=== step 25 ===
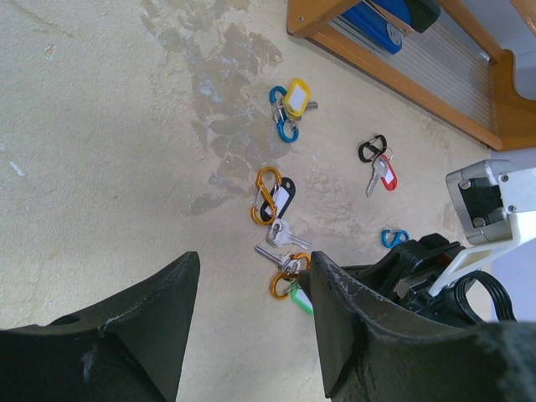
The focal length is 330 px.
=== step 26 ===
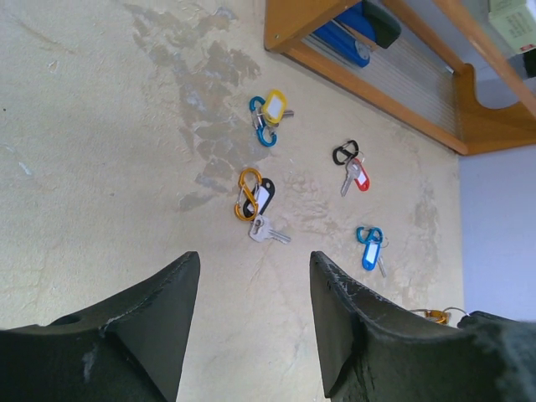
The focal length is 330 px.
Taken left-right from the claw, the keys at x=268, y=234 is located 0.5 cm right.
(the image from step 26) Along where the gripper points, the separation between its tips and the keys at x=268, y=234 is 11.6 cm.
